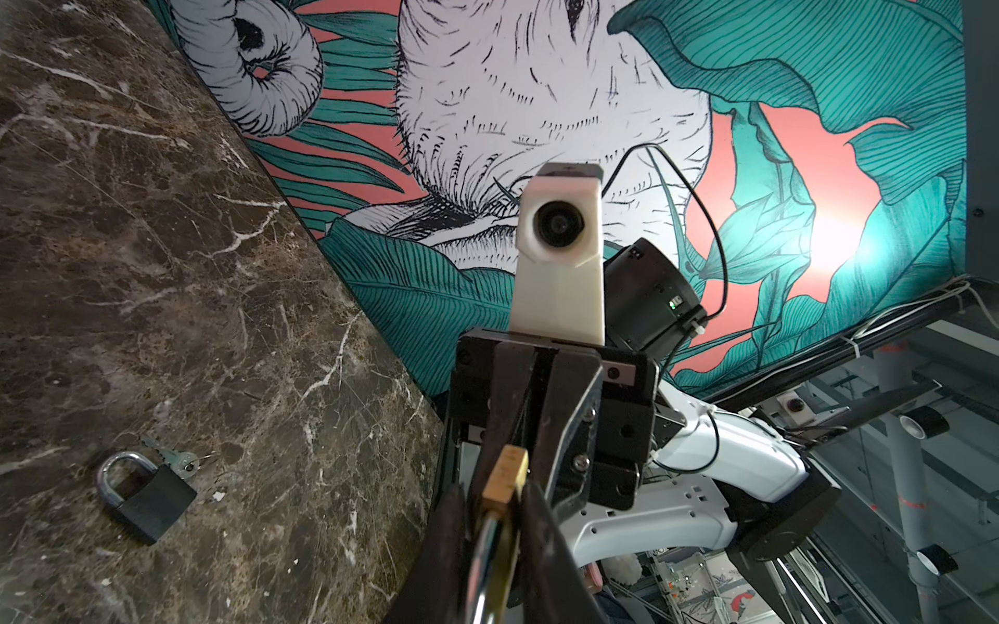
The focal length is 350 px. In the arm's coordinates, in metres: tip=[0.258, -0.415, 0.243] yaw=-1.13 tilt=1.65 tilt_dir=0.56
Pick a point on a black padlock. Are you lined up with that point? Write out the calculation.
Black padlock: pixel (149, 500)
Spot straight below the gripper: (486, 503)
Error right in the image: about -0.027 m
Error up in the image: about 0.089 m
Image right, in the arm's axes = (cos(yaw), sin(yaw)) = (cos(-1.13), sin(-1.13)) = (0.427, -0.904)
Image up, in the arm's axes = (-sin(yaw), cos(yaw)) = (0.904, 0.427)
Move = error right * image right + error up * image up = -0.027 * (0.427, -0.904) + 0.089 * (0.904, 0.427) = (0.069, 0.062) m
Target = tip + move = (0.258, -0.415) + (0.069, 0.062) = (0.327, -0.353) m
Distance to move = sqrt(0.069^2 + 0.062^2) = 0.093 m
Lined up (within 0.02 m)? 0.093 >= 0.02, so no
